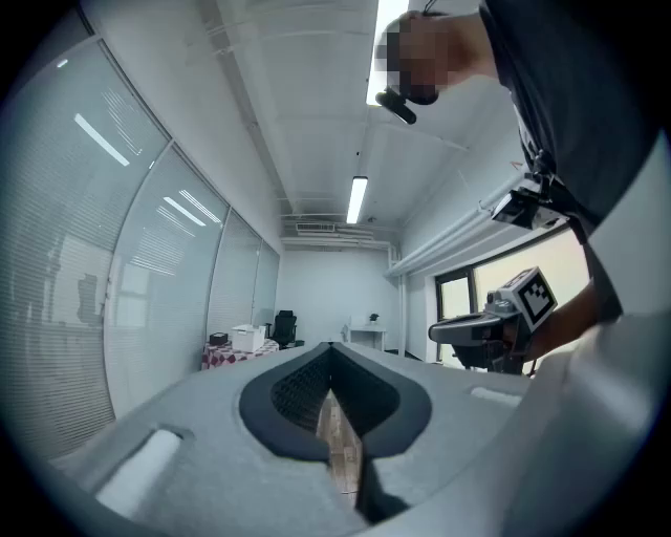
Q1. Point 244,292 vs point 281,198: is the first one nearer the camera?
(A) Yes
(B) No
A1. A

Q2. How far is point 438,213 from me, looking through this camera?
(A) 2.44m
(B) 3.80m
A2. A

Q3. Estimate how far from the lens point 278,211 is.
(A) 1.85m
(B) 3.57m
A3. B

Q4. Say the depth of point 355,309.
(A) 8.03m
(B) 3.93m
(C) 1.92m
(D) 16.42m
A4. B

